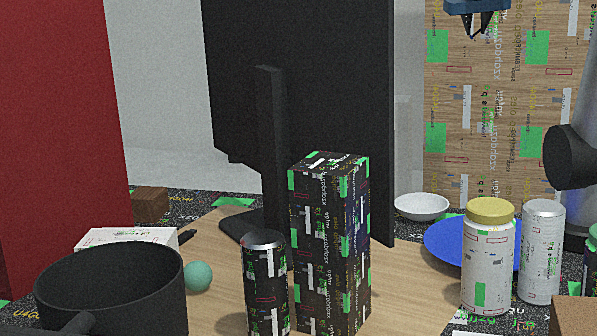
Input: Which sits in front relative to the camera, the ball at pixel (197,275) or the box at pixel (330,243)?
A) the ball
B) the box
Output: B) the box
Input: Could you estimate how far pixel (507,216) is from the camera?
A) 15 inches
B) 7 inches
C) 32 inches
Output: C) 32 inches
Input: Looking at this photo, is pixel (96,203) or the pot at pixel (115,286) farther from where the picture was taken?
A) pixel (96,203)
B) the pot at pixel (115,286)
Output: A) pixel (96,203)
